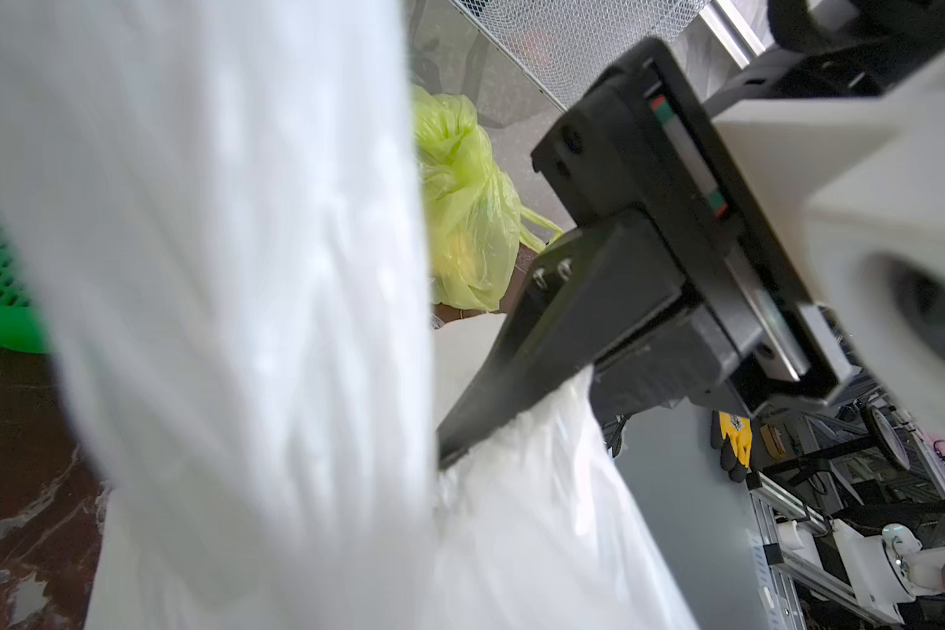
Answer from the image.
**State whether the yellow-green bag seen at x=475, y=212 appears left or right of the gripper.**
Left

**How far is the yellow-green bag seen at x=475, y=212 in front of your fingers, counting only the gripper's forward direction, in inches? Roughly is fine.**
15in

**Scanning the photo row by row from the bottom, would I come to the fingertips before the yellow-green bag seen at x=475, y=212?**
Yes

